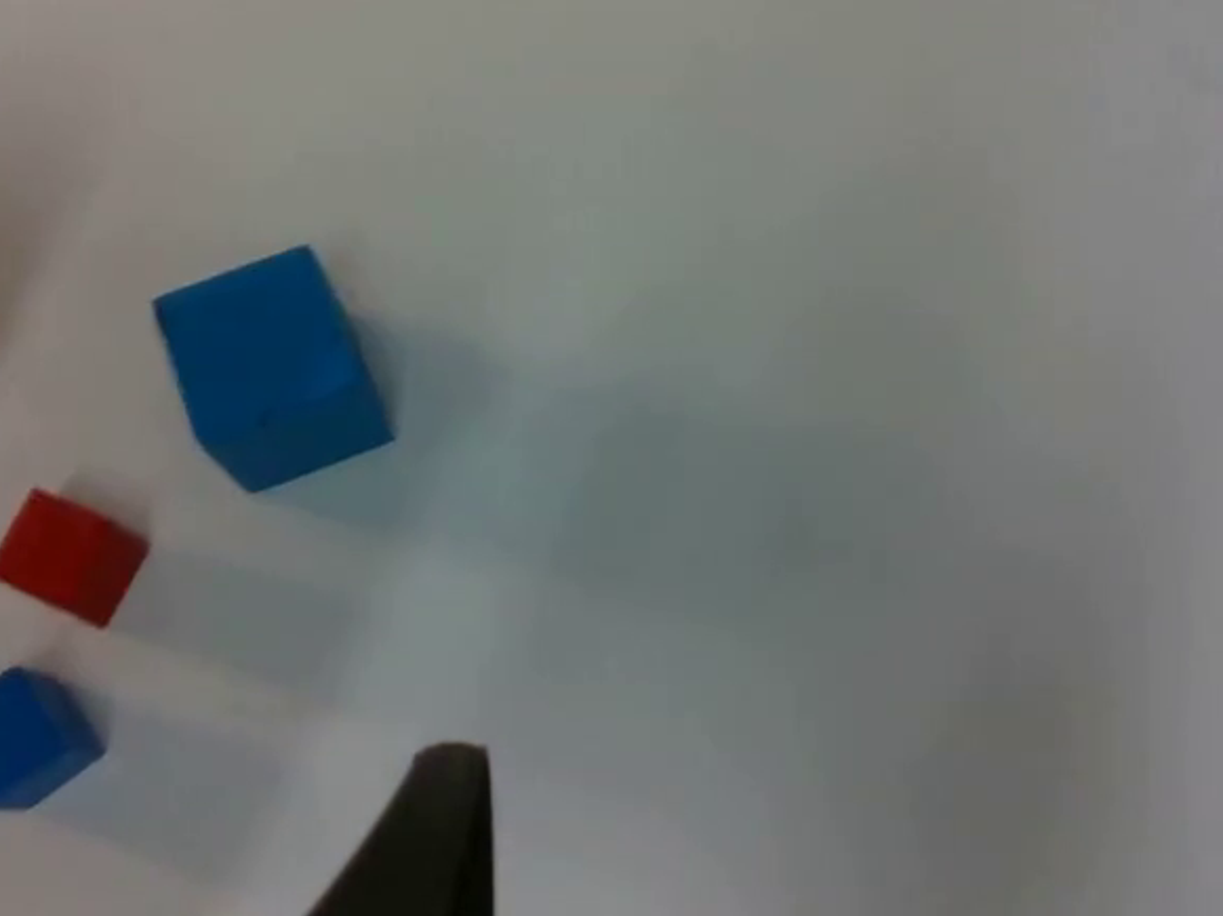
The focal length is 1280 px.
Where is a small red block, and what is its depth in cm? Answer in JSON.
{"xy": [68, 559], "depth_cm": 37.6}
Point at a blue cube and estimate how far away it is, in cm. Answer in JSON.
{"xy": [270, 365], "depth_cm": 36.7}
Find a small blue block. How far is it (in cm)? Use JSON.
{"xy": [13, 738], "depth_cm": 36.2}
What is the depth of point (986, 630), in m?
0.38
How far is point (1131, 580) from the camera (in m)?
0.38
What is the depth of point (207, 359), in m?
0.37
